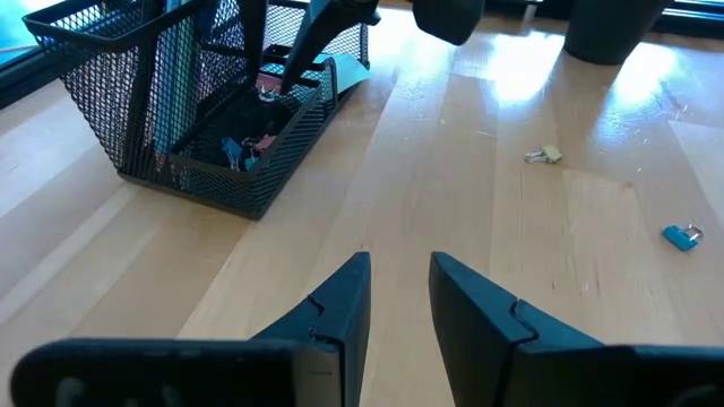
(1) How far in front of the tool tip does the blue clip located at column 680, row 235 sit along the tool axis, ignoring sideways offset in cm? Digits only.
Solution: 10
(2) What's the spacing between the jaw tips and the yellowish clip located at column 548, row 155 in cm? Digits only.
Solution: 21
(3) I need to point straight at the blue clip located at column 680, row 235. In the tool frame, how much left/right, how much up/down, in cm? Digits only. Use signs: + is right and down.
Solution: (18, 3)
